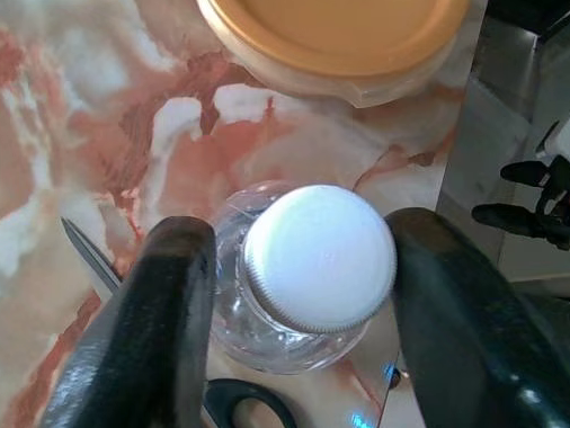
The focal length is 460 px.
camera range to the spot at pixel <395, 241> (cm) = 9
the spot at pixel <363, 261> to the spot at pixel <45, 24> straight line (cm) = 24
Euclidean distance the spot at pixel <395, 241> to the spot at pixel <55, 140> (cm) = 20
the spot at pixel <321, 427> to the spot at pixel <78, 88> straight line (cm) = 21
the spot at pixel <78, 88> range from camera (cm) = 23
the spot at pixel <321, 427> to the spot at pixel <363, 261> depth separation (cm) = 13
